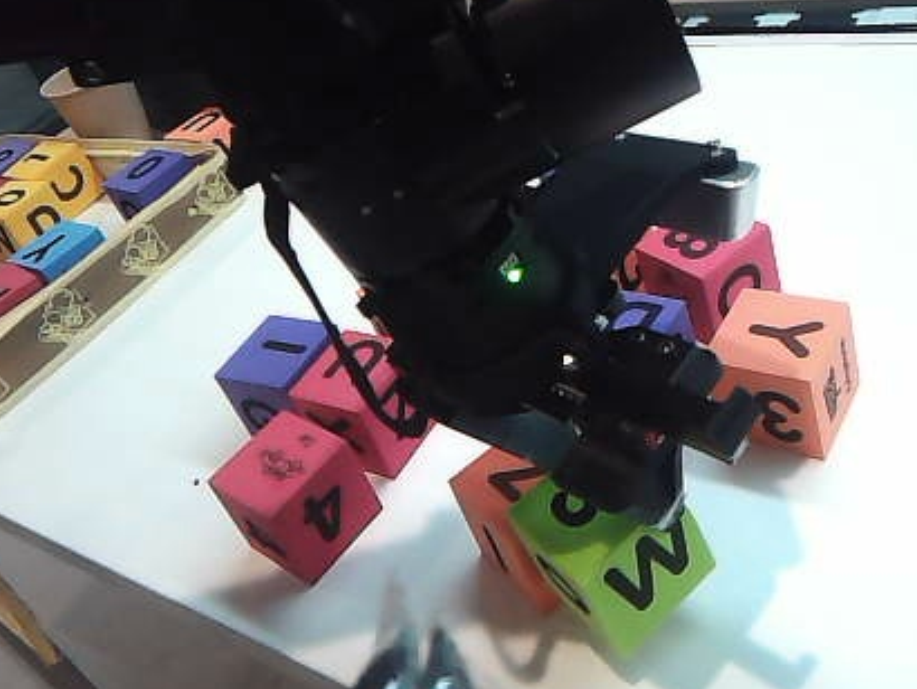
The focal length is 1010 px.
the pink cube @ (294, 488) separation from fingertips:
15.1 in.
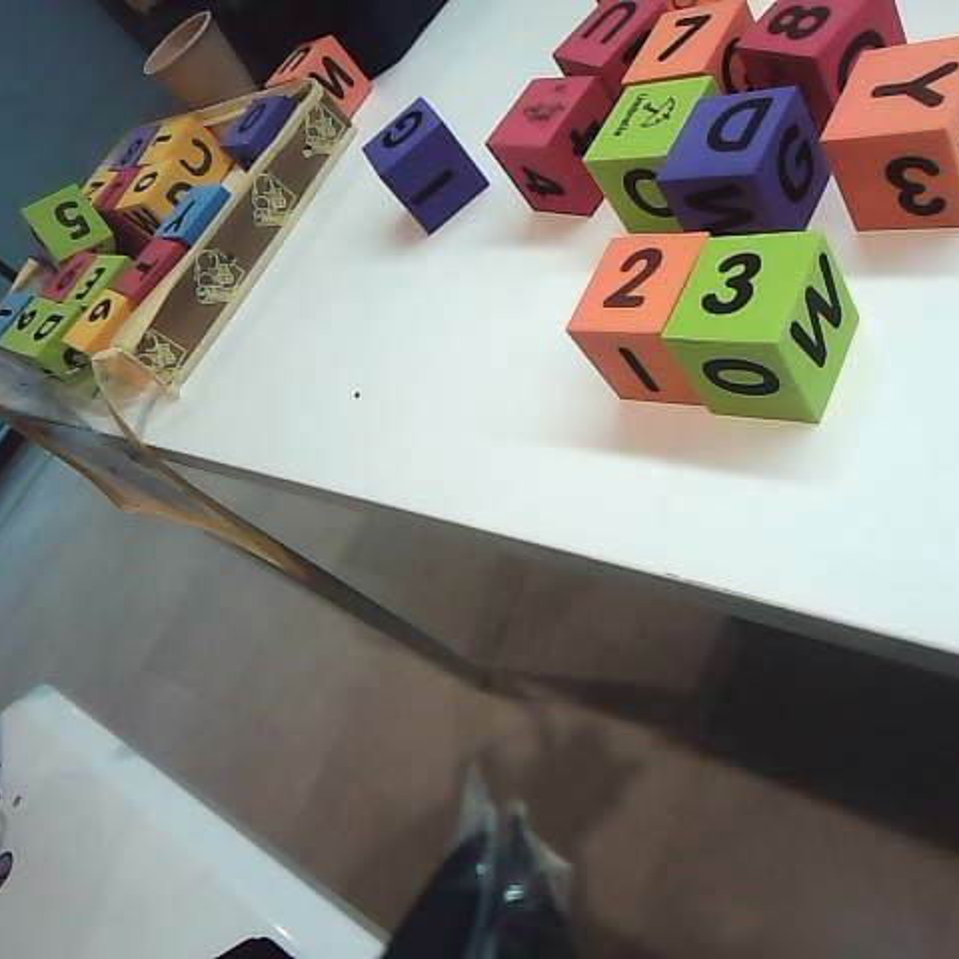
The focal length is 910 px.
the purple block @ (746, 168) separation from fingertips:
13.0 in.
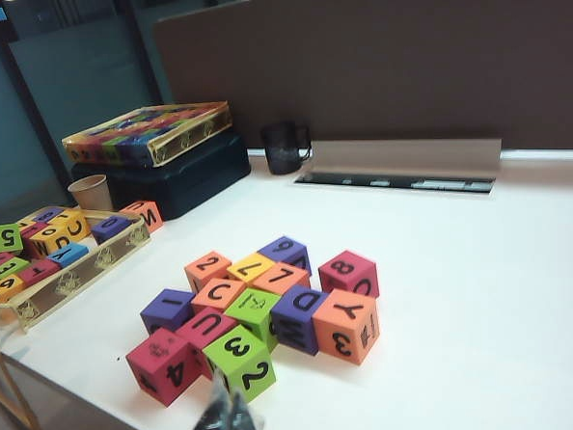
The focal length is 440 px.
the purple block @ (290, 313) separation from fingertips:
15.2 in.
